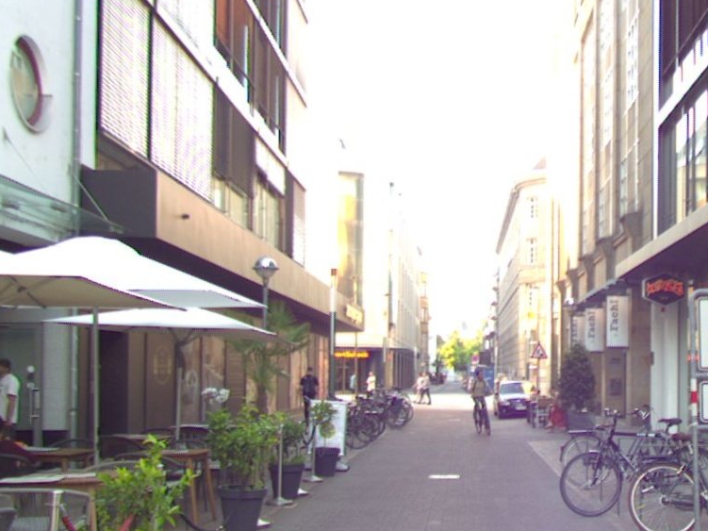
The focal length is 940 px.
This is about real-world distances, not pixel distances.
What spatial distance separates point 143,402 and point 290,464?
7.17 m

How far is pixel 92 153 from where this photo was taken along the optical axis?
1618 cm

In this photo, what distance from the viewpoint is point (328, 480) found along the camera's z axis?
14.7 meters

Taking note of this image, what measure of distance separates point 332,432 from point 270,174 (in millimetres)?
15082

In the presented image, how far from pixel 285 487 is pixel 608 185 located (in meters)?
24.4

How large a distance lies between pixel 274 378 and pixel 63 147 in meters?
5.06

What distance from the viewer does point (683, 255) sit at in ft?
60.0

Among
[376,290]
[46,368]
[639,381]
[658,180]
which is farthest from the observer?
[376,290]

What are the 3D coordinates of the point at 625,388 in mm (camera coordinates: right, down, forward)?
(8995, 3916, 30071)

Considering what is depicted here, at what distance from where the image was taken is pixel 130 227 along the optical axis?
15496mm

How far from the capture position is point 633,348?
25.6m

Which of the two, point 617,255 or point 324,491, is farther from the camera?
point 617,255

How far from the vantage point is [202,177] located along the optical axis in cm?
2243

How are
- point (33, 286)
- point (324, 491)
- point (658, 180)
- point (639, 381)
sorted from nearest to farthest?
point (33, 286) < point (324, 491) < point (658, 180) < point (639, 381)

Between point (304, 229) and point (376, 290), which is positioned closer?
point (304, 229)

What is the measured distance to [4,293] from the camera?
8300mm

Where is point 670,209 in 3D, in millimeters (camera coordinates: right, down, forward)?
(7669, -1340, 22156)

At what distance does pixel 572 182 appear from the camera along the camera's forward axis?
145 feet

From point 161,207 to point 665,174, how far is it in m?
12.8

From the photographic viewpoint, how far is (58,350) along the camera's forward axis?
15.2 metres

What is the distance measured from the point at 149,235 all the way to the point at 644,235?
49.3ft

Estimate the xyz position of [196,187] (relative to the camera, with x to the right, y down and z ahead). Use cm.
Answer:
(-336, -164, 2178)

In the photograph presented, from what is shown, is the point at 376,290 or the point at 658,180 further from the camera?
the point at 376,290
